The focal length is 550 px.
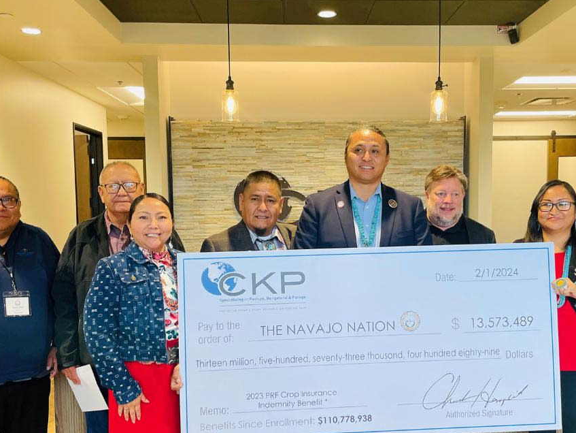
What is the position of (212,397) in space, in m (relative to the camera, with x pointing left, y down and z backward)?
(0.28, 0.67, -2.03)

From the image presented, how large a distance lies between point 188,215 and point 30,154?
1.79 metres

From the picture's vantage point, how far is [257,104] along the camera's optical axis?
5913mm

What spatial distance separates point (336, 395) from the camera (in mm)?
2044

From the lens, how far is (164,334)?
2017 millimetres

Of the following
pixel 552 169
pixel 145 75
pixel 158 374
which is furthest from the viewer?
pixel 552 169

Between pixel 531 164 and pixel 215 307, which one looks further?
pixel 531 164

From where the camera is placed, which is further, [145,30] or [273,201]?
[145,30]

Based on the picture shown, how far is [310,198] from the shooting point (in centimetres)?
235

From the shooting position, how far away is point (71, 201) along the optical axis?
22.4ft

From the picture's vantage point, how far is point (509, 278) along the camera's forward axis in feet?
6.75

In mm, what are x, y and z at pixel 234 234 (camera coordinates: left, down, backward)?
(227, 80, -2404)

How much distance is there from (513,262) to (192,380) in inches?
50.9

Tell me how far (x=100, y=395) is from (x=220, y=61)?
4.05m

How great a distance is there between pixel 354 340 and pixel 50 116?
537 centimetres

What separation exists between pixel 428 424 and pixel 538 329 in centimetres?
56

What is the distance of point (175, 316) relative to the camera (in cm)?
207

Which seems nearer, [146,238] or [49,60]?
[146,238]

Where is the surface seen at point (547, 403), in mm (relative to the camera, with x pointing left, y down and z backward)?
(-1003, 720, -2021)

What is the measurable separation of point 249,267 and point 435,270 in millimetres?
710

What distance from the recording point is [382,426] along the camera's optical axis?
2.04 meters

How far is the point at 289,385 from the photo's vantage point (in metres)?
2.04

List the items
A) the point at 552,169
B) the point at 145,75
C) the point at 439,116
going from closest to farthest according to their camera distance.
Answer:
the point at 439,116, the point at 145,75, the point at 552,169
